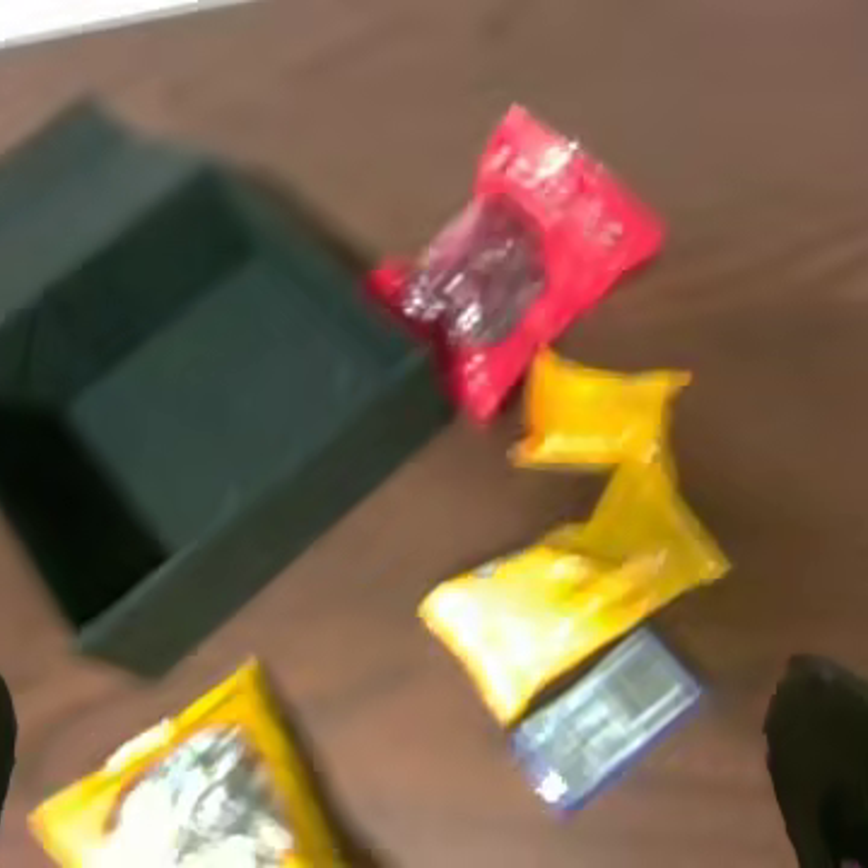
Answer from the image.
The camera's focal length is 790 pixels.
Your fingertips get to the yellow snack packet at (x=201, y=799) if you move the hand 78 mm left, 208 mm down and 163 mm forward.
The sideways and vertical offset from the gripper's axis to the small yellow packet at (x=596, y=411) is 100 mm right and 76 mm down.
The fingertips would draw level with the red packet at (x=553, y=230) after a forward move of 350 mm.
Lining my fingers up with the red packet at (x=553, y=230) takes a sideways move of 87 mm right.
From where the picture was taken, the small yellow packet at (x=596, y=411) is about 376 mm away.
